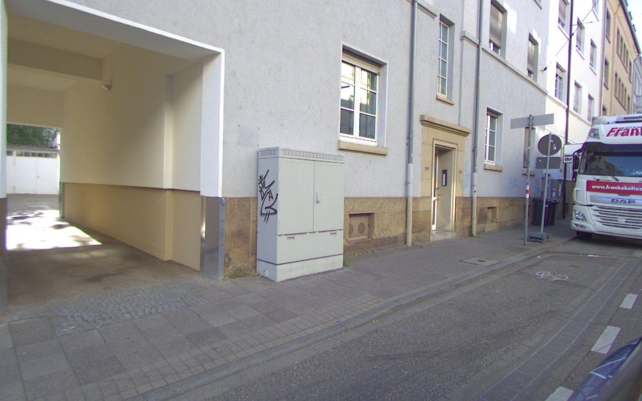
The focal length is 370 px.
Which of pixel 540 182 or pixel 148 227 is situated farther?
pixel 540 182

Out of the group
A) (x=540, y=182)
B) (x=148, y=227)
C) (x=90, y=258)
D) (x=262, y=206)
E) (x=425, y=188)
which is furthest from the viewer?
(x=540, y=182)

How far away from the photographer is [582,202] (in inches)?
436

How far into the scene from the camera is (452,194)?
1018 cm

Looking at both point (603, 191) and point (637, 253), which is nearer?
point (637, 253)

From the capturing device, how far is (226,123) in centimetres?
506

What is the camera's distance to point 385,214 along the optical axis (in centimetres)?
782

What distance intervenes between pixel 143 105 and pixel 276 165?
341cm

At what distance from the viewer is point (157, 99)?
20.6ft

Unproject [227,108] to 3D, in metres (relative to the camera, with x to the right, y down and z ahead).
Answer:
(-1.31, -1.24, 5.05)

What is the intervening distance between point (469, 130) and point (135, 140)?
8.58 m

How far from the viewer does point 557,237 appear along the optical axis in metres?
11.1

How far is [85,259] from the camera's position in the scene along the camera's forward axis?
597cm

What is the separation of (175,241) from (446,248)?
5619 millimetres

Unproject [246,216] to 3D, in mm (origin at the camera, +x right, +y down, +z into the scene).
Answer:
(-1093, 229, 5351)

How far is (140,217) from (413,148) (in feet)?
19.9

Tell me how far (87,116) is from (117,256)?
5.54 m

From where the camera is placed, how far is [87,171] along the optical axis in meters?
9.85

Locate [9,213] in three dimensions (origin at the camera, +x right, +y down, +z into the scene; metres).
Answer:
(-11.45, 0.47, 13.04)

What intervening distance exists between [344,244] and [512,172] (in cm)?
911

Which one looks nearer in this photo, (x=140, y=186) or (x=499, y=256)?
(x=140, y=186)

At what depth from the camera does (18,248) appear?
665 cm

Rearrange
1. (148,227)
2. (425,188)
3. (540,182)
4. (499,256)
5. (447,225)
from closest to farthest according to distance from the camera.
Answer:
(148,227)
(499,256)
(425,188)
(447,225)
(540,182)
